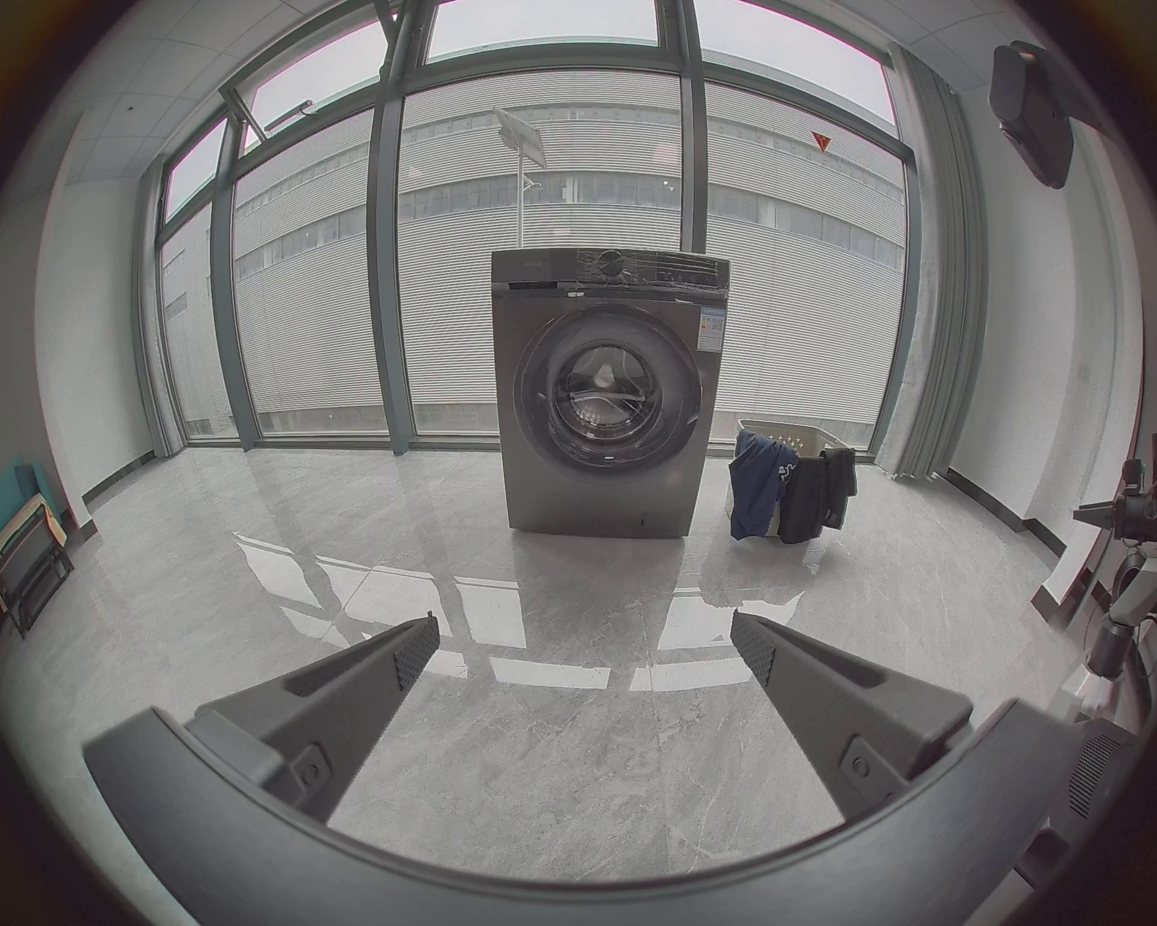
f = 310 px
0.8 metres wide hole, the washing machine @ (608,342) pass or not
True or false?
true
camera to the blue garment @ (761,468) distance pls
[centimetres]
Seen from the camera, the blue garment @ (761,468) lies at a depth of 85 centimetres.
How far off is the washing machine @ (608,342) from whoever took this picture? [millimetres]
Measured from the camera, the washing machine @ (608,342) is 740 millimetres away.
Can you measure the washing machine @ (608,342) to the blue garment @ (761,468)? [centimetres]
Measured point to point, the washing machine @ (608,342) and the blue garment @ (761,468) are 57 centimetres apart.
